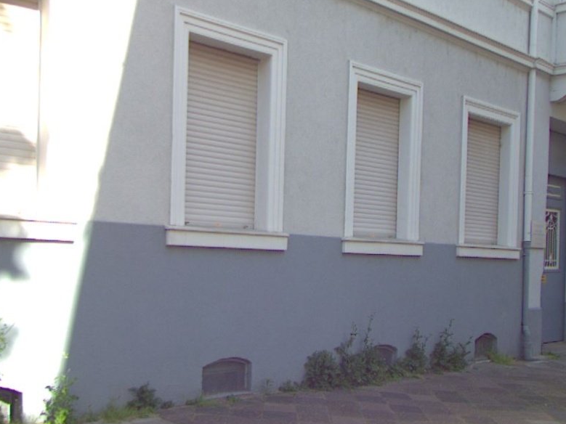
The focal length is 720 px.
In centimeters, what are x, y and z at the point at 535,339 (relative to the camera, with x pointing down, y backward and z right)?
(184, -1105, 373)

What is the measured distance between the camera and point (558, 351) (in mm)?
11497

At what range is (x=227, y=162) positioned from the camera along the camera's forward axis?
7.18m

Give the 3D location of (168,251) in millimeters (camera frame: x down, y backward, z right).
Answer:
(341, -6403, -1032)

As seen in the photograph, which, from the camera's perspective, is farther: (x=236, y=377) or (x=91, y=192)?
(x=236, y=377)

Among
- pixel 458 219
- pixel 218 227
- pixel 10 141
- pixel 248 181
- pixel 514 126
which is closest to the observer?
pixel 10 141

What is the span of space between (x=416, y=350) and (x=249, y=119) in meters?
3.61

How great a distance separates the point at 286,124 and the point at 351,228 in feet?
4.99

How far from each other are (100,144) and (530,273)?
7512mm

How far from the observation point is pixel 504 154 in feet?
36.4

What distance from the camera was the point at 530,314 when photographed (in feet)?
36.5

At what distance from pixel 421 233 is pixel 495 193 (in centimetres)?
223

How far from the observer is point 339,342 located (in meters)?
8.03

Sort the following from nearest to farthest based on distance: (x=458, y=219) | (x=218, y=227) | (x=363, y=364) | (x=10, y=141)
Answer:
1. (x=10, y=141)
2. (x=218, y=227)
3. (x=363, y=364)
4. (x=458, y=219)

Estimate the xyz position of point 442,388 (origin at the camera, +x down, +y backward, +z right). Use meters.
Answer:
(1.86, -7.92, 1.71)

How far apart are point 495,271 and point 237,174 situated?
4.90 m

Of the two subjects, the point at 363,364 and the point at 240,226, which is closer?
the point at 240,226

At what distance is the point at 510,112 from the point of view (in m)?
10.9

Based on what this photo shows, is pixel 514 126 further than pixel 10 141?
Yes

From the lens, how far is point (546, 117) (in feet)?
38.0

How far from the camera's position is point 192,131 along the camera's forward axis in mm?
6896

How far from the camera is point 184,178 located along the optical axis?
6.60m

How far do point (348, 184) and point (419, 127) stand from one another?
1528mm
